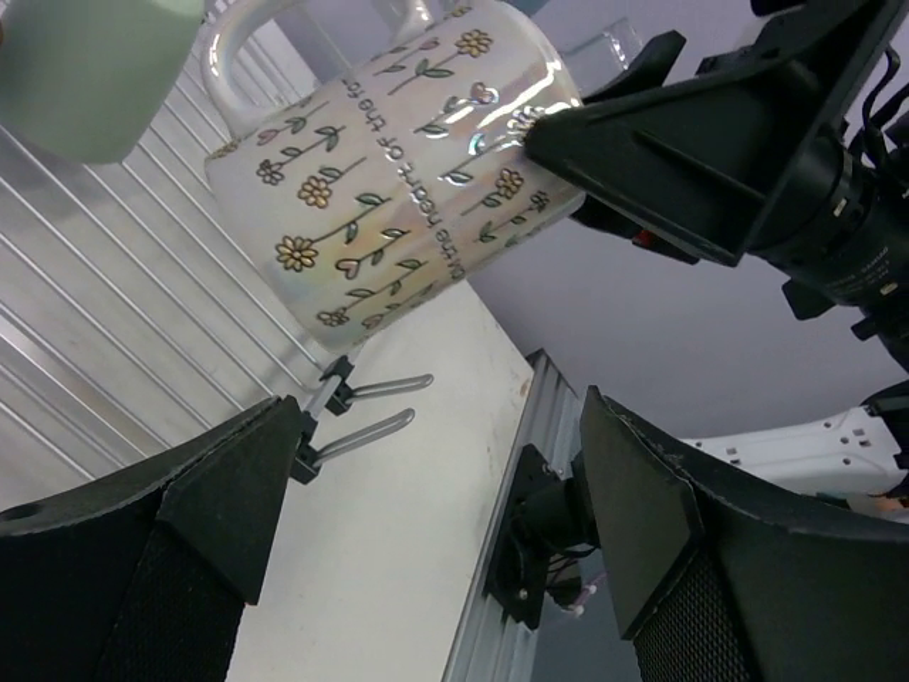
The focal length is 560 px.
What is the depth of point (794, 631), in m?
0.060
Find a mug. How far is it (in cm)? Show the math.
Pixel: (384, 171)
Endpoints: (226, 217), (535, 27)
Size in pixels = √((535 − 226)² + (217 − 27)²) = 363 px
Real size ≈ 11.6 cm
Depth = focal length × real size ÷ size in pixels = 560 × 11.6 ÷ 363 = 17.9 cm
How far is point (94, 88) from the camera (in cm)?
27.2
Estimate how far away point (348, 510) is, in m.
0.411
